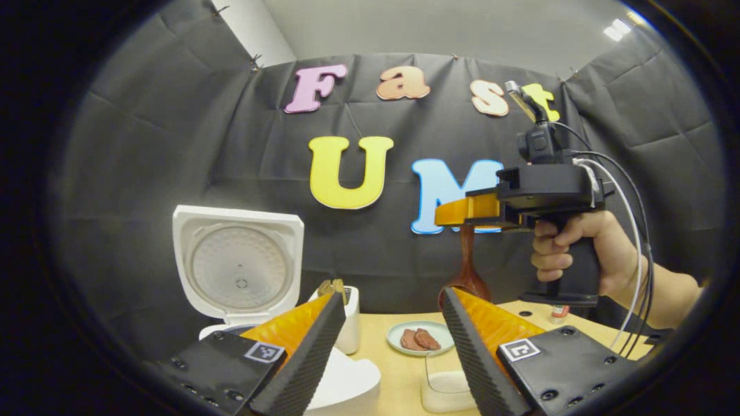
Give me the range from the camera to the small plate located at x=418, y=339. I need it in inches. About 22.6 in from the camera.
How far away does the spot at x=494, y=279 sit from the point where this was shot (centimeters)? Close to 77.7 cm.
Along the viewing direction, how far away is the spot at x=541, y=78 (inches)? Estimated at 31.6 in.
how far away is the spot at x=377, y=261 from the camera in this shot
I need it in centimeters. 84.7 cm or so.
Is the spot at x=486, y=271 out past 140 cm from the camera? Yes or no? no
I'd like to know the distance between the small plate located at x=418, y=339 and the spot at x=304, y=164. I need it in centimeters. Around 86.0 cm, point to point.
